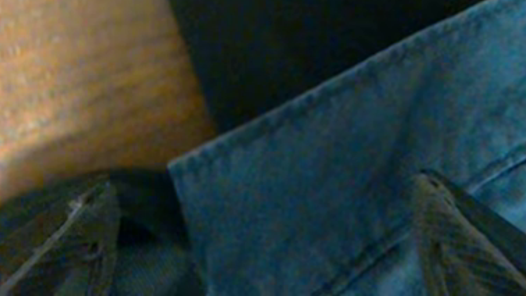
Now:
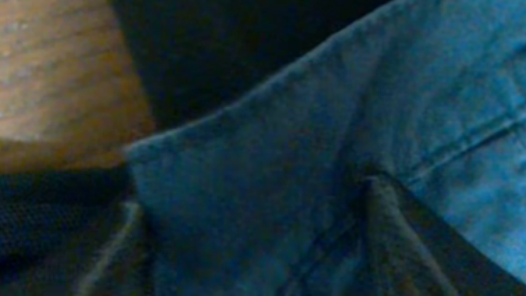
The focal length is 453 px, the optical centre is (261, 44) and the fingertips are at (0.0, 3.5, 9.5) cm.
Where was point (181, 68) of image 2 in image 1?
[238, 89]
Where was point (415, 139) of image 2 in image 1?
[463, 157]
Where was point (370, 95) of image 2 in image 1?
[414, 112]
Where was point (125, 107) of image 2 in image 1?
[194, 124]
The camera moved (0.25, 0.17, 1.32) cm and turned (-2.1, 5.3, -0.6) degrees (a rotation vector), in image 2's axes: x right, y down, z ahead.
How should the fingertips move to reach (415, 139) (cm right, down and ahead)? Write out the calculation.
Match in image 1: (463, 157)
Lens distortion: small
Without the rotation = (463, 157) rotated by (2.1, -5.3, 0.6) degrees = (412, 138)
Parallax in x = 412 - 415 = -3 px, too small to triangulate
Depth ≈ 10.1 cm
Right of the camera = (x - centre x) × depth / focal length = (415 - 261) × 10.1 / 453 = 3.4 cm
Down from the camera = (y - centre y) × depth / focal length = (139 - 44) × 10.1 / 453 = 2.1 cm
Offset = (right, down, depth) - fingertips = (3.4, 2.1, 10.1) - (0.0, 3.5, 9.5) = (3.4, -1.4, 0.6) cm
Would the fingertips close on that exact spot? maybe
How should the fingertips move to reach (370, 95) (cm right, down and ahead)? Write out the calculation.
Match in image 1: (414, 112)
Lens distortion: small
Without the rotation = (414, 112) rotated by (2.1, -5.3, 0.6) degrees = (367, 95)
Parallax in x = 367 - 370 = -3 px, too small to triangulate
Depth ≈ 9.8 cm
Right of the camera = (x - centre x) × depth / focal length = (370 - 261) × 9.8 / 453 = 2.4 cm
Down from the camera = (y - centre y) × depth / focal length = (95 - 44) × 9.8 / 453 = 1.1 cm
Offset = (right, down, depth) - fingertips = (2.4, 1.1, 9.8) - (0.0, 3.5, 9.5) = (2.4, -2.4, 0.3) cm
Would the fingertips close on that exact spot? no
